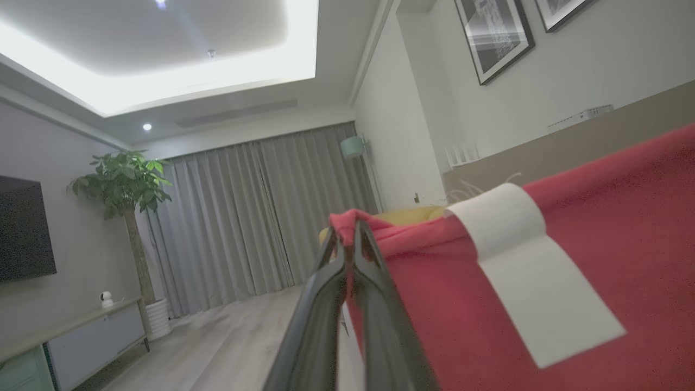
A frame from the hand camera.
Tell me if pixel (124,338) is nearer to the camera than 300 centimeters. yes
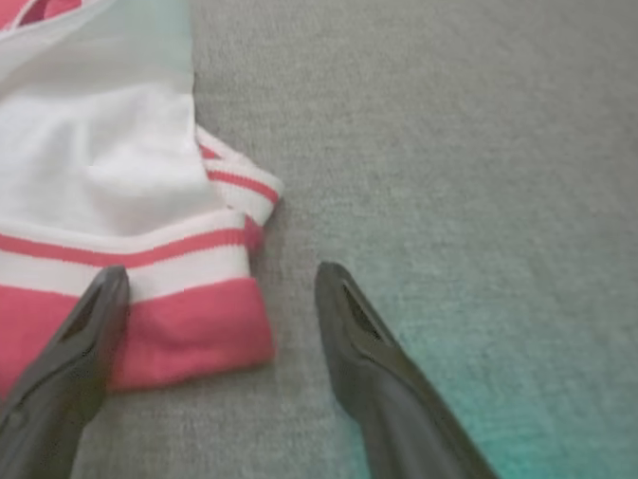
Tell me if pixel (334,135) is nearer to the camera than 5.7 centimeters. no
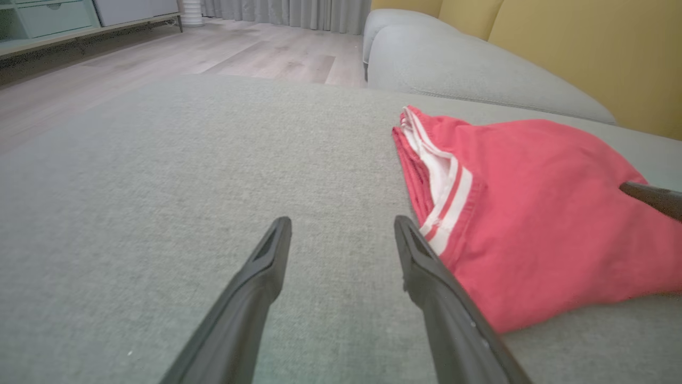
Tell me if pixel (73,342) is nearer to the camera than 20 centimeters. yes
